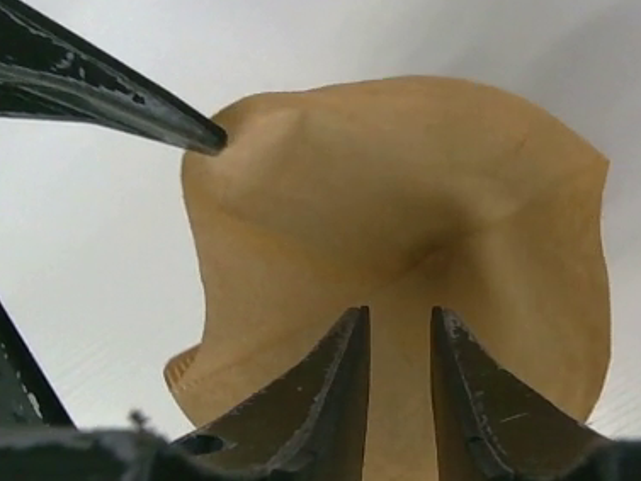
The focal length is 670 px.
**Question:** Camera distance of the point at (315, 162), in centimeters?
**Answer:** 16.7 cm

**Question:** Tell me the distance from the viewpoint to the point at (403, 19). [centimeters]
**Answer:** 34.6 cm

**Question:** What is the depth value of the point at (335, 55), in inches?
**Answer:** 14.0 in

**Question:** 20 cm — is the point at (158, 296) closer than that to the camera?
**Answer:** no

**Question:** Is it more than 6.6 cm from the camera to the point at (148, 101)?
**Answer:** yes

